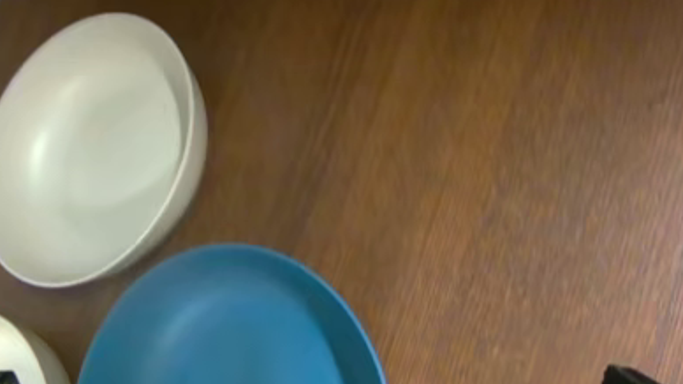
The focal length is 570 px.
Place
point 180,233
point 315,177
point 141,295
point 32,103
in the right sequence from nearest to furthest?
1. point 141,295
2. point 315,177
3. point 180,233
4. point 32,103

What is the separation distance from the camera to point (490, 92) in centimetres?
34.4

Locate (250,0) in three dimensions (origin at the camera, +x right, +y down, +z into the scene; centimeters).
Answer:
(-6.9, -14.5, 42.9)

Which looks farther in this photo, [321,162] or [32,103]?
[32,103]

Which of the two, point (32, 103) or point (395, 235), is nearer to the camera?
point (395, 235)

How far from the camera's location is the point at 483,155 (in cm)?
33.6

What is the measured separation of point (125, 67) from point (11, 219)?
0.478 feet

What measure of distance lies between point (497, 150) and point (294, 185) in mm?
128

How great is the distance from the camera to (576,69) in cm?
32.9

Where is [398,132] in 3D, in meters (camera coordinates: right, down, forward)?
(0.035, -0.037, 0.358)

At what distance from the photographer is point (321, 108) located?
383 millimetres

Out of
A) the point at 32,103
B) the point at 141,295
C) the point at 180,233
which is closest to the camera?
the point at 141,295

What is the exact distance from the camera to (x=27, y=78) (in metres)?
0.430

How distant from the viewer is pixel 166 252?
1.308ft

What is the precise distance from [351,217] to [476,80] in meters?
0.112

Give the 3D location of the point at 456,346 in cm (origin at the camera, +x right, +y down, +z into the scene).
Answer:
(6.2, 8.4, 31.5)

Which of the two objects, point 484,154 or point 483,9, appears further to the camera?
point 483,9

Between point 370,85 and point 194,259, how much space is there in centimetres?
15.7

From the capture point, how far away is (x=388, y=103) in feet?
1.201

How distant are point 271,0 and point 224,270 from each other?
0.675 feet

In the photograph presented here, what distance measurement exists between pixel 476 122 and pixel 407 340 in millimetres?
133

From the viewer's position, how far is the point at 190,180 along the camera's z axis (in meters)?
0.378

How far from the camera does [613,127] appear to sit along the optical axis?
31.5 centimetres
